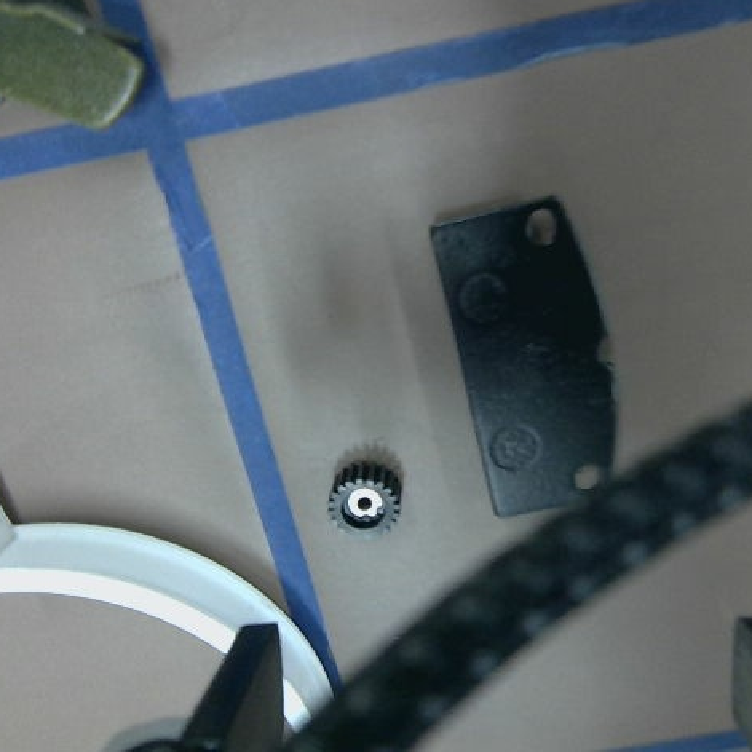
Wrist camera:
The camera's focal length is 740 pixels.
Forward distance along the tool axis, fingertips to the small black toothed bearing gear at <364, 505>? Roughly 6.3 cm ahead of the tips.
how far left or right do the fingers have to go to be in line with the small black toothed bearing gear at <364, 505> About 3.7 cm to the left, I think.
